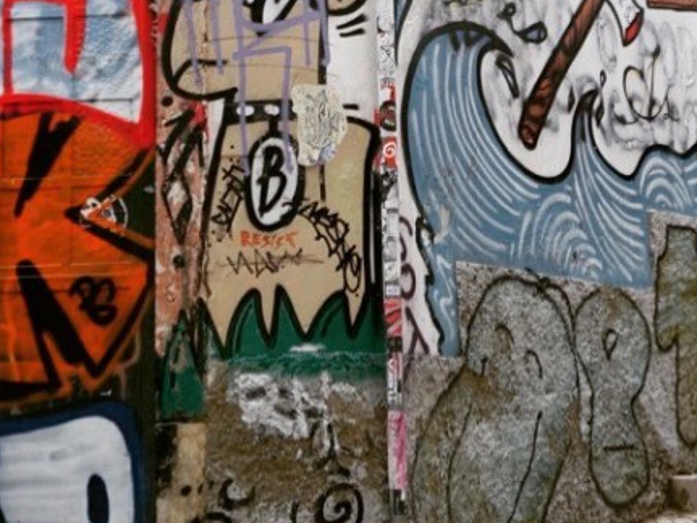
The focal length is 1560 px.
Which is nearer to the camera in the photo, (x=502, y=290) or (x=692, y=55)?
(x=502, y=290)

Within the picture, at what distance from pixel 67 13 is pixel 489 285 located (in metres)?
2.18

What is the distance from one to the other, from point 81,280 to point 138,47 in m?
1.03

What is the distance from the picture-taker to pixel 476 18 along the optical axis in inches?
282

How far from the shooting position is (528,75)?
7378 mm

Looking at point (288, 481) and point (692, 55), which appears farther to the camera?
point (692, 55)

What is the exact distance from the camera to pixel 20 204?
6.72m

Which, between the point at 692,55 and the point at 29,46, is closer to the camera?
the point at 29,46

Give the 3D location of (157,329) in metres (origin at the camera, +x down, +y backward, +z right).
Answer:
(0.28, -6.51, -0.78)

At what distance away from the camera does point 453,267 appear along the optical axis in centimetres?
675

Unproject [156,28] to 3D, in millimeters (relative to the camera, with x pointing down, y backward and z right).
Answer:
(-999, -6766, -822)

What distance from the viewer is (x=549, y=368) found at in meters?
7.07

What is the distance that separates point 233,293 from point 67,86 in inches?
46.7

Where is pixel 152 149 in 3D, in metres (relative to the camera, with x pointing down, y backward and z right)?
(-0.47, -6.67, -0.82)

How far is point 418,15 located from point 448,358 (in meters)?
1.52

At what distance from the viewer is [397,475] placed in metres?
6.21

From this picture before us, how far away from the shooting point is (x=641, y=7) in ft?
26.4

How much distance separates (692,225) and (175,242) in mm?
2958

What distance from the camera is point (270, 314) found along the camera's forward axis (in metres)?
6.45

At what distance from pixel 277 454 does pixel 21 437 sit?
3.58ft

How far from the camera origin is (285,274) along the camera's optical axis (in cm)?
647
